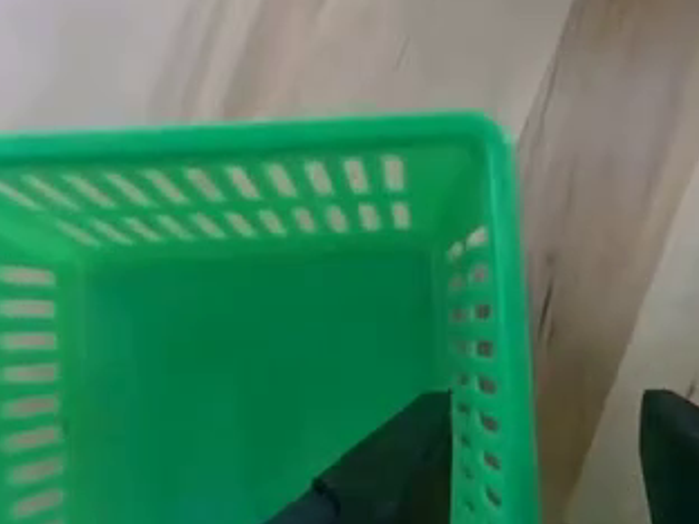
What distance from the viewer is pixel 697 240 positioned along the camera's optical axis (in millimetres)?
168

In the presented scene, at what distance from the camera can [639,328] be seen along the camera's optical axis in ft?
0.552

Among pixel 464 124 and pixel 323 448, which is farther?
pixel 323 448

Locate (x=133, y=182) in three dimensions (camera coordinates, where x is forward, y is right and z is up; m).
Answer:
(0.135, -0.036, 0.013)

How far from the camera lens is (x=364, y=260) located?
17.6 centimetres

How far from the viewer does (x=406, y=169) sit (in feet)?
0.426

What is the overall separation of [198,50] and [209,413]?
8.6 cm

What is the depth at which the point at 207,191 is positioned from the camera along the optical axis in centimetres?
14.2

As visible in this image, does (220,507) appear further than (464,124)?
Yes

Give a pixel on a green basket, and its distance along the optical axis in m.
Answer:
(193, 341), 0.178 m

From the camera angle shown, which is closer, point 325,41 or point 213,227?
point 213,227

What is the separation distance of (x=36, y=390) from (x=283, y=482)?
0.056 m

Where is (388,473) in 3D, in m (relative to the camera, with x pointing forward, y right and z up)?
(0.075, 0.004, -0.022)

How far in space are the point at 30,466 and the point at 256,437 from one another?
0.046m

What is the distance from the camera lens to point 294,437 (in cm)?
17.4

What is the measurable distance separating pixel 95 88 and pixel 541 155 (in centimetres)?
10.7

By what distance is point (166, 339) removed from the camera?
0.179 meters

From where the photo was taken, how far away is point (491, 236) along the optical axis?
118mm
